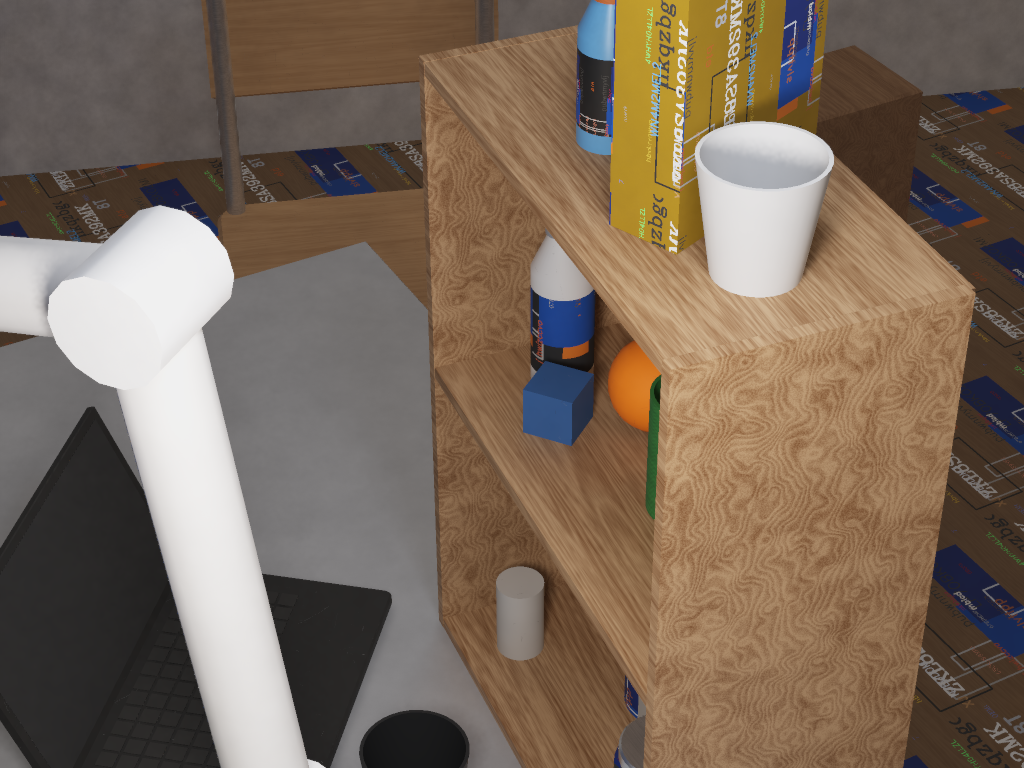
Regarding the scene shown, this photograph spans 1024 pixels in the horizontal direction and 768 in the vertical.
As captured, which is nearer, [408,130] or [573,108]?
[573,108]

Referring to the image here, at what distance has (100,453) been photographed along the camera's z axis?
191.1cm

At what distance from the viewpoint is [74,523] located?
6.078ft

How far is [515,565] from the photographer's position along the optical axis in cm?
194.3

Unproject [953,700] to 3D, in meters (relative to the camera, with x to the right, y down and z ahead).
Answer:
(0.621, 0.445, 2.917)

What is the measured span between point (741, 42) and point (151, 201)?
9.222 ft

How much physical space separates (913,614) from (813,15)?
0.437 meters

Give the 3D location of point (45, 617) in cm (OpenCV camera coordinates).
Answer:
(-40.2, 20.1, 178.7)

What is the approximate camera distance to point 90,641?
1.841 metres

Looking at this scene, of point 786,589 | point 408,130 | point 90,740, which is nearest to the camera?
point 786,589

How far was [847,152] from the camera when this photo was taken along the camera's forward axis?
3.096 metres

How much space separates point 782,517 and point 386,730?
18.69 inches

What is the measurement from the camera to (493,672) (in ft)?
6.191

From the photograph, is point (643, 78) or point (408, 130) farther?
point (408, 130)

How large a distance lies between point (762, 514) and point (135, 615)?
75.3cm

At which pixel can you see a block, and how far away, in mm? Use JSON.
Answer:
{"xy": [558, 403], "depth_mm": 1665}

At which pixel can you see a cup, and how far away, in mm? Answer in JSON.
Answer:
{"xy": [756, 220], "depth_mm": 1292}

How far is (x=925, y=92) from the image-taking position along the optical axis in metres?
4.330

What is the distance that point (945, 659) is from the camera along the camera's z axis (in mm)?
2983
